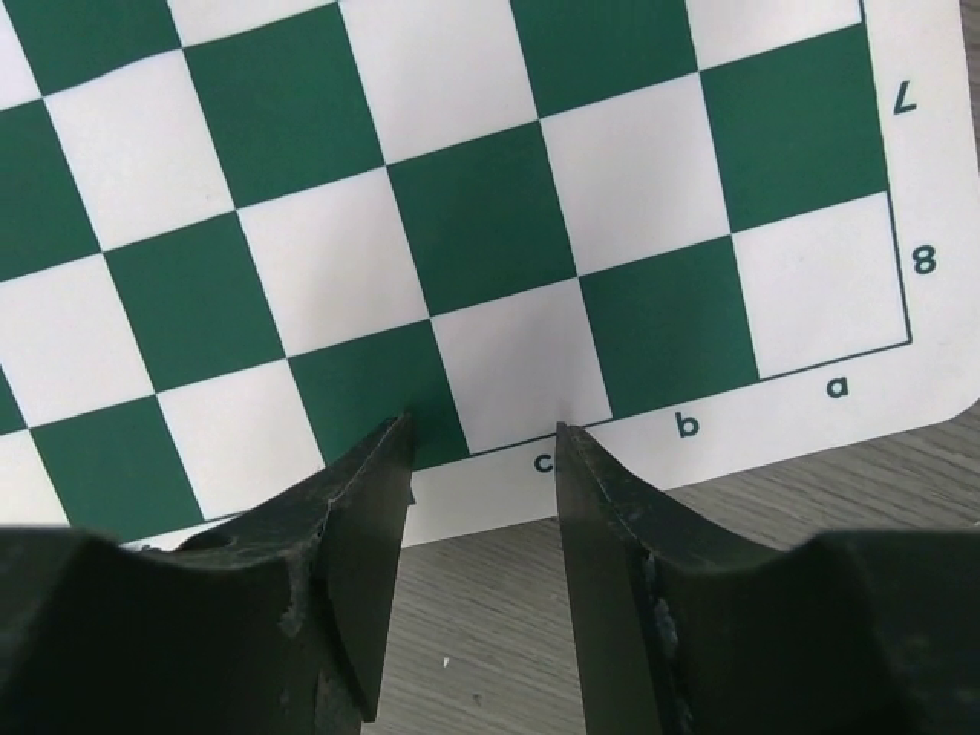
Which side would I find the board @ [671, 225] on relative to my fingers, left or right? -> Right
